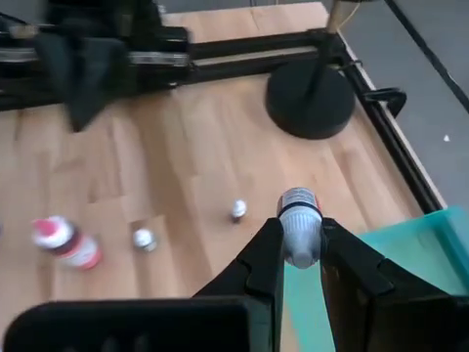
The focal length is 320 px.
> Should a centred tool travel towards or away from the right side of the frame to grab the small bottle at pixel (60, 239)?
away from
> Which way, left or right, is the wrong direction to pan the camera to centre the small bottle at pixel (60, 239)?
right
